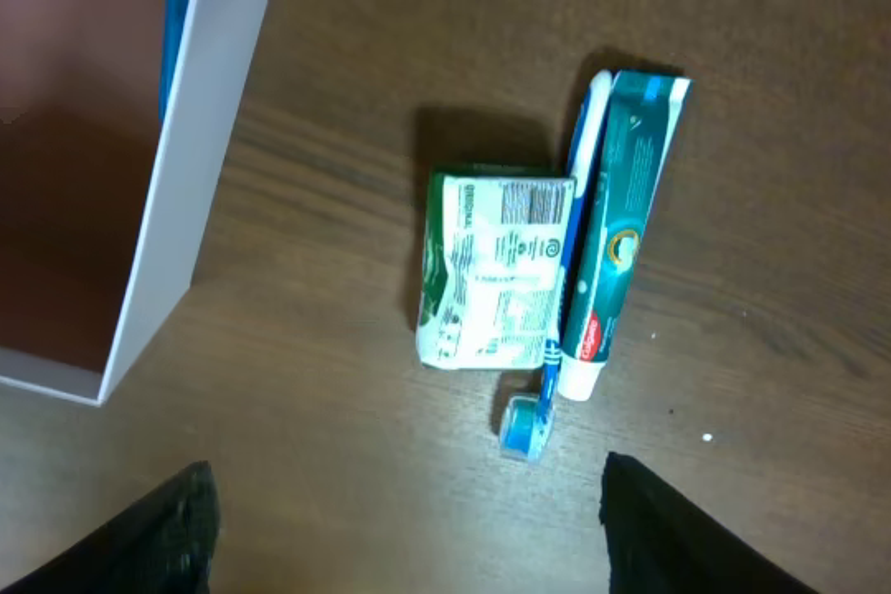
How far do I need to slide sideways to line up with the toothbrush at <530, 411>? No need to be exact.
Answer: From here, 3 in right.
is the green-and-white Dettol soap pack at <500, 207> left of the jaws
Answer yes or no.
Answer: no
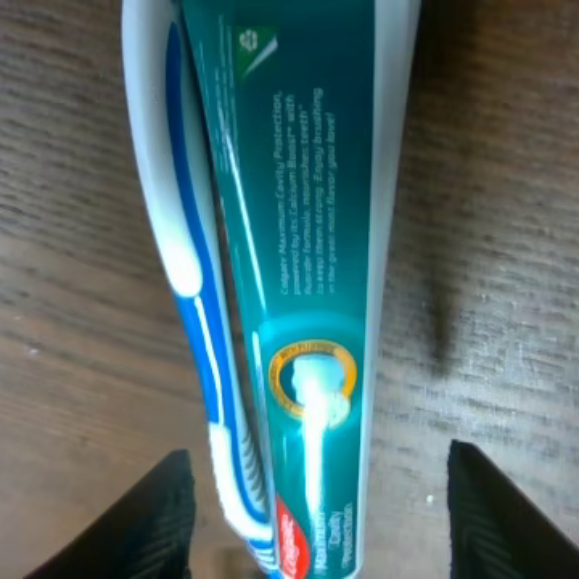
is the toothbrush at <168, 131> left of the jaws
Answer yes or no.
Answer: yes
